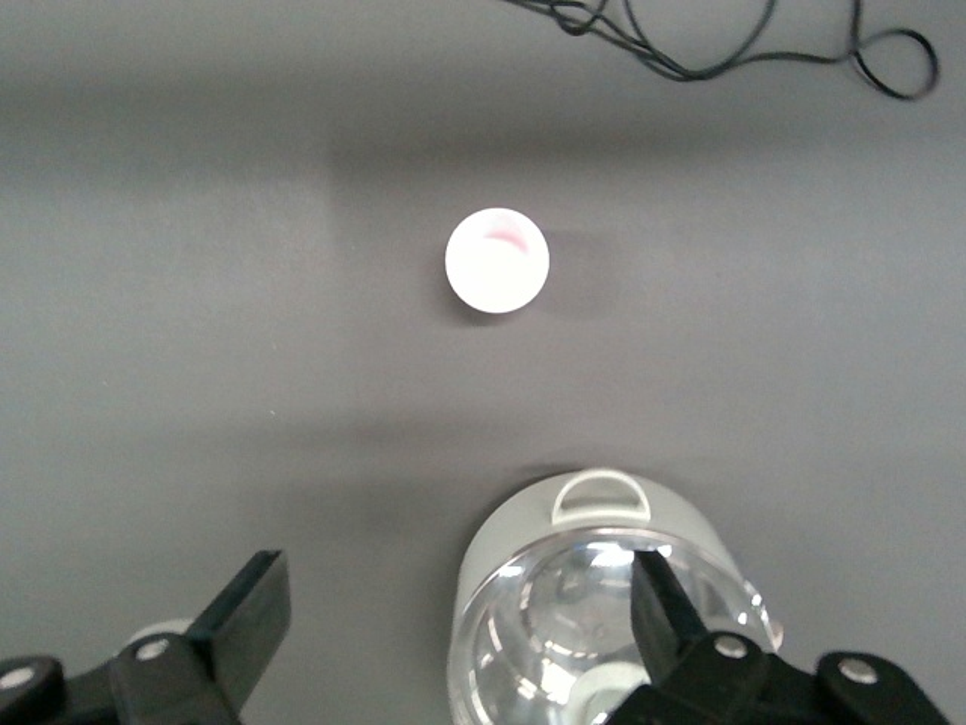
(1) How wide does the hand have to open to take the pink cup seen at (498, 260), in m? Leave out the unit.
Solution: 0.081
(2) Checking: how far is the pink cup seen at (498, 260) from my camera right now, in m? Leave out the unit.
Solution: 0.509
